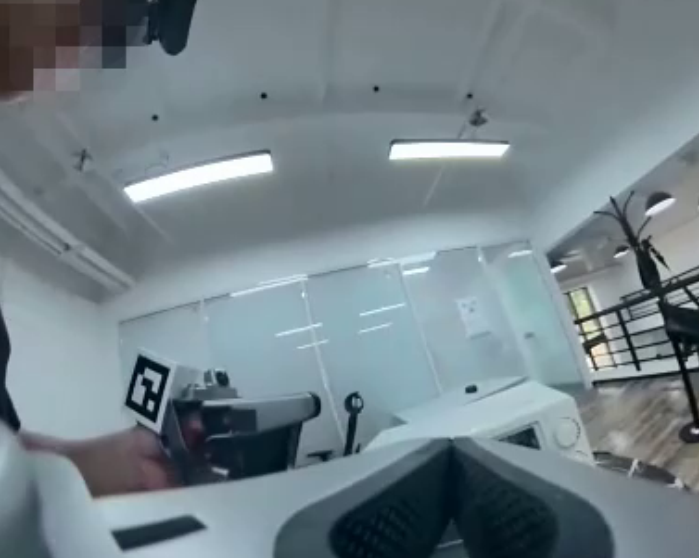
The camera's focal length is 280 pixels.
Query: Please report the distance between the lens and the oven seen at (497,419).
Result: 0.38 m.
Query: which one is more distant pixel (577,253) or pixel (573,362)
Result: Pixel (577,253).
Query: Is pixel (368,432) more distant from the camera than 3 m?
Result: No.
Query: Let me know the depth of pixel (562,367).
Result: 2.72 m.
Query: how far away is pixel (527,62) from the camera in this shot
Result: 2.17 m.
